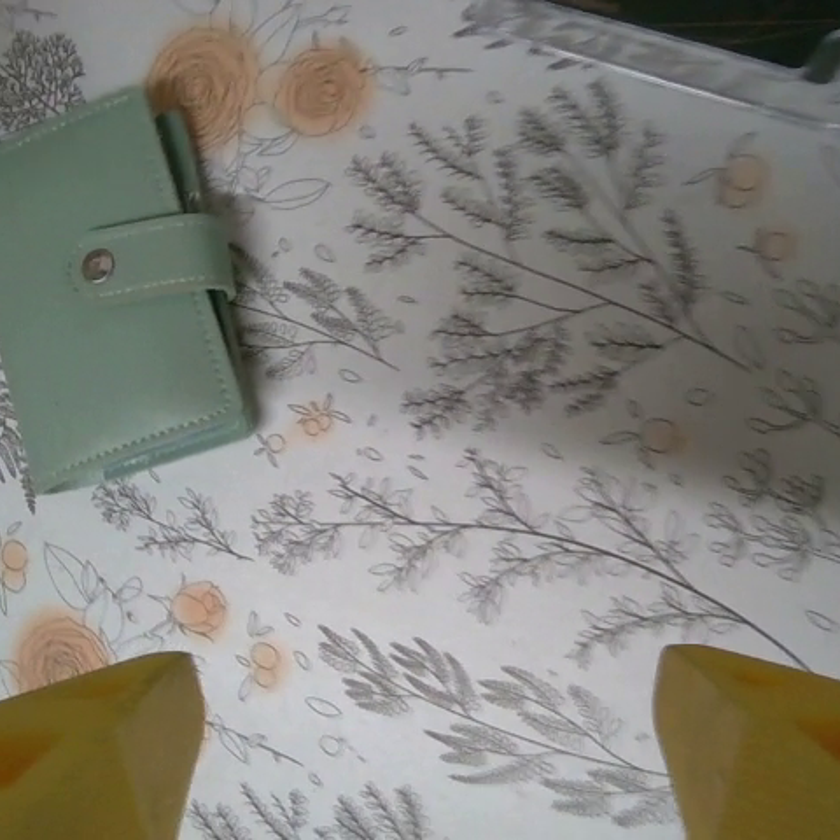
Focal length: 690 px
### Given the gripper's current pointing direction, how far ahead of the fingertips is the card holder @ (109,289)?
4.8 in

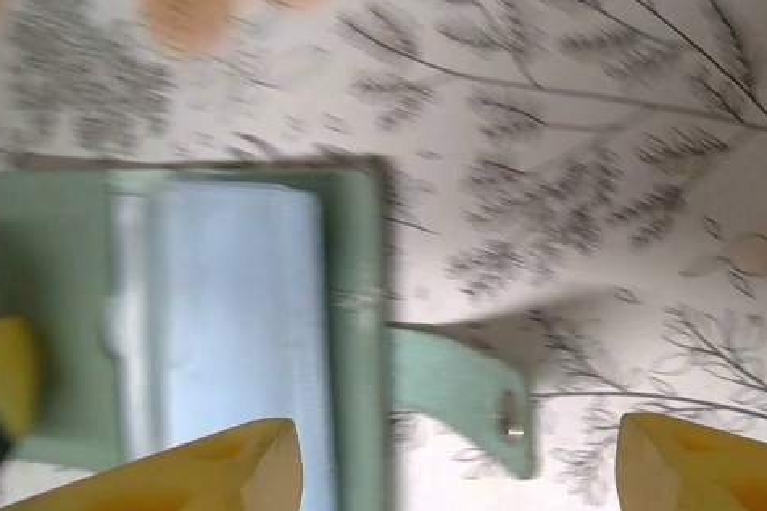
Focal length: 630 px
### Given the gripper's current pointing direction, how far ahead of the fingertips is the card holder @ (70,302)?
4.6 in

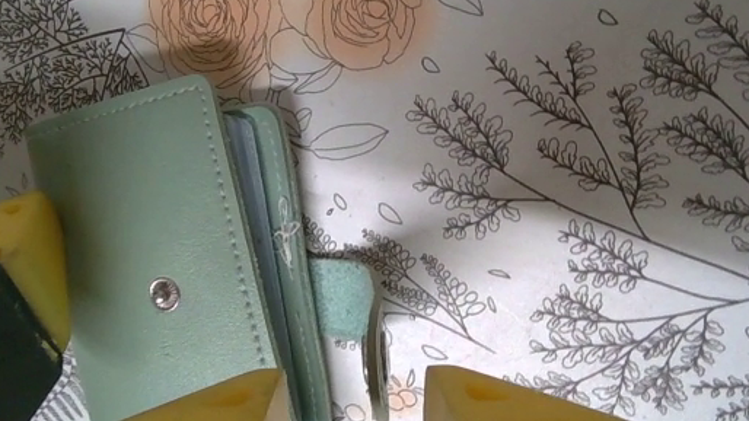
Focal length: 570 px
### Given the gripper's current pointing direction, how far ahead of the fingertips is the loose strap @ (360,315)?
1.9 in

